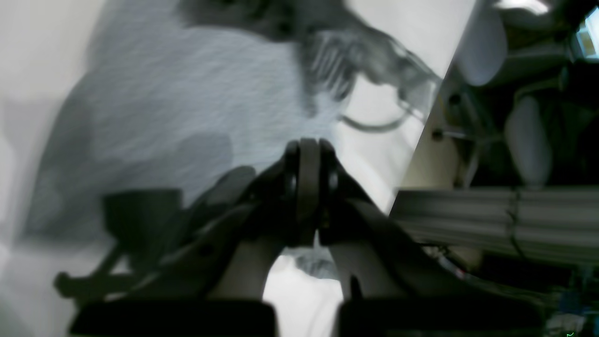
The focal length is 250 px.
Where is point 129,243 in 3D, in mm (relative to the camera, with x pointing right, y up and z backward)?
(-127, -53, -184)

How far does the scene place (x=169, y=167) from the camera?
19.7cm

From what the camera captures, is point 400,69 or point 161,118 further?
point 400,69

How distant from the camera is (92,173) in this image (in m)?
0.172

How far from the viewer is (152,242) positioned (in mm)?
191

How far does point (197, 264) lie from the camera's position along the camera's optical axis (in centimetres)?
5.9

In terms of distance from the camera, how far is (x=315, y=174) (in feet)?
0.321

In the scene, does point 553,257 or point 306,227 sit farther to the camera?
point 553,257

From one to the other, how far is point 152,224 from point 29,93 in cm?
11.3

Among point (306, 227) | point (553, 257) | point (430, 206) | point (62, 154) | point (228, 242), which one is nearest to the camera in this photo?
point (228, 242)

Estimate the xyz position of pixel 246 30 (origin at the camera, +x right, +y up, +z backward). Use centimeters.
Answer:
(-5.3, 12.9, -23.1)

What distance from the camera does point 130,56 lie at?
0.185 meters

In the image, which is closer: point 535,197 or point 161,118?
point 161,118

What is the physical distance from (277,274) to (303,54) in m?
0.220

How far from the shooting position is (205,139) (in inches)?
8.39

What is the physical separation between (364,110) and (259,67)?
14.3 centimetres

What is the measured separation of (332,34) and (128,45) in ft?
0.639

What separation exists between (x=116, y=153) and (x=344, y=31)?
256 mm

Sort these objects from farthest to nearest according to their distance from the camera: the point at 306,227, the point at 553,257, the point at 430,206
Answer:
the point at 430,206 → the point at 553,257 → the point at 306,227

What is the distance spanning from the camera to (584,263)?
24.5 centimetres

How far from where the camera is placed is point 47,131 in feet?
0.528

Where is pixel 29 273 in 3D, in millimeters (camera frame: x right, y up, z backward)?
(-170, -63, -153)

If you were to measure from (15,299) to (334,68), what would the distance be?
1.025ft
